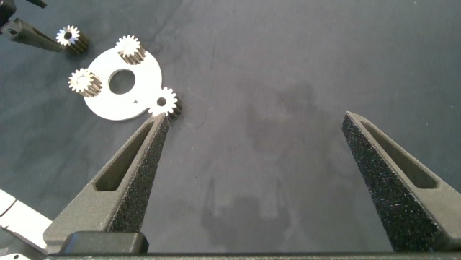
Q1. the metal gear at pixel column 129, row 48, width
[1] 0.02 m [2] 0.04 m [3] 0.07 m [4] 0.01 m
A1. [2] 0.04 m

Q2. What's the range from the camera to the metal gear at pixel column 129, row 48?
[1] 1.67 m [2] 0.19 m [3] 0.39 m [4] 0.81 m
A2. [3] 0.39 m

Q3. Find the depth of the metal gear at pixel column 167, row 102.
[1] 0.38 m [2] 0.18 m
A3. [1] 0.38 m

